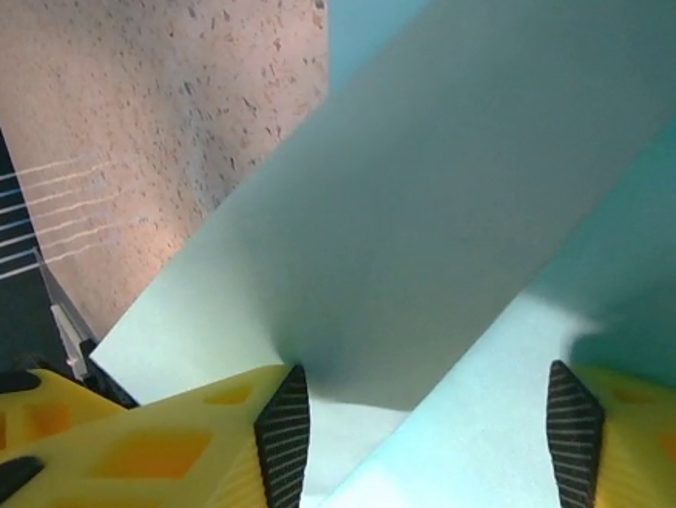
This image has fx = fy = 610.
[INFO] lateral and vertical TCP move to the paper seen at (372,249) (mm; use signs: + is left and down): (9, -18)
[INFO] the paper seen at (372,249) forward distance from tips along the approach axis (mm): 12
